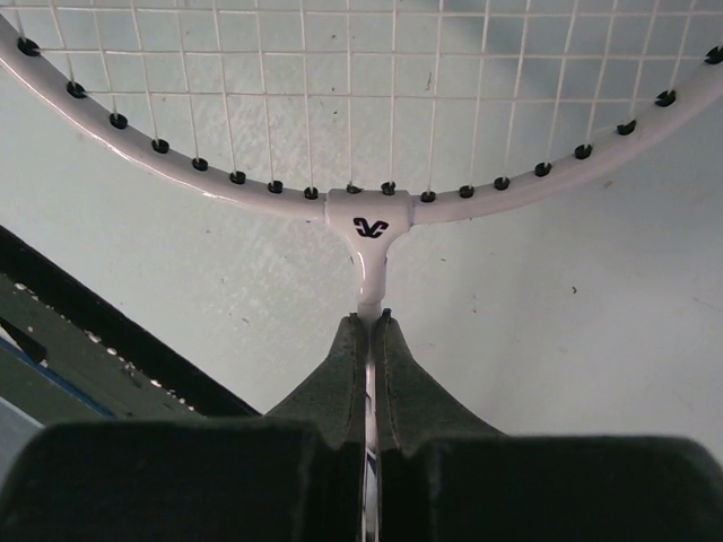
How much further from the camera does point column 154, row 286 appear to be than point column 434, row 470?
Depth difference is 237 mm.
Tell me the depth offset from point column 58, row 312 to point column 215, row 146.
Estimated -87 mm.
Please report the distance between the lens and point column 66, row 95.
It's 106 mm away.
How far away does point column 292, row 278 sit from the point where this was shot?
The depth is 239 mm.
